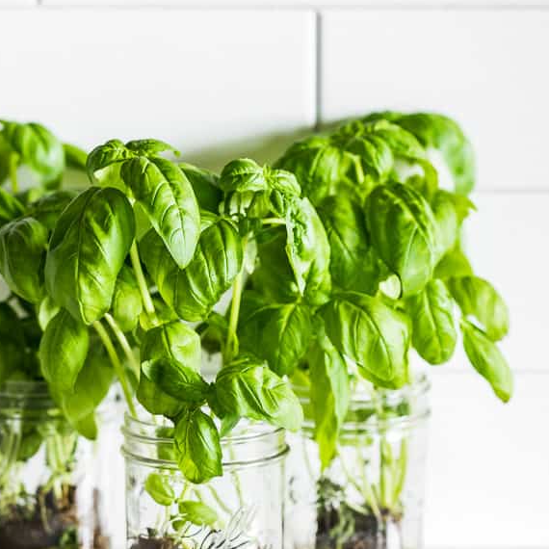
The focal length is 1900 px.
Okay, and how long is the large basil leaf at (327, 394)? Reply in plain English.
71 mm or so.

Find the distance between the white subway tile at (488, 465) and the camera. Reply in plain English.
Roughly 1161 mm from the viewpoint.

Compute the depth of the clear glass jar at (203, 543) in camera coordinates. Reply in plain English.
971 mm, roughly.

